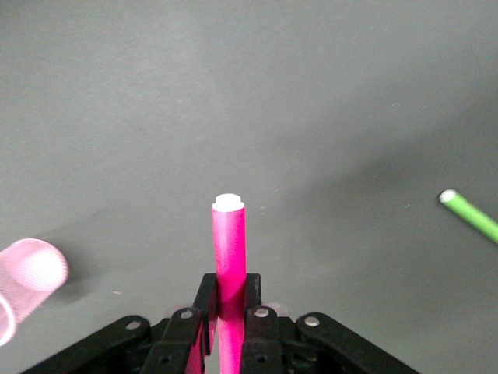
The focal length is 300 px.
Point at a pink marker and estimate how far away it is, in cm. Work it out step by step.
Location: (229, 241)
Opposite edges: (217, 284), (245, 283)
Apparent size = sqrt((245 - 217)**2 + (284 - 283)**2) = 28 px
Actual size ~ 1.4 cm
Depth = focal length * actual size / apparent size = 300 * 1.4 / 28 = 15.0 cm
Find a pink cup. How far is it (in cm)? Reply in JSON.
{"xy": [27, 280], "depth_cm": 35.1}
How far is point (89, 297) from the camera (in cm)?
41.7
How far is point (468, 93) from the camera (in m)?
0.319
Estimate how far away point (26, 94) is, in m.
0.339
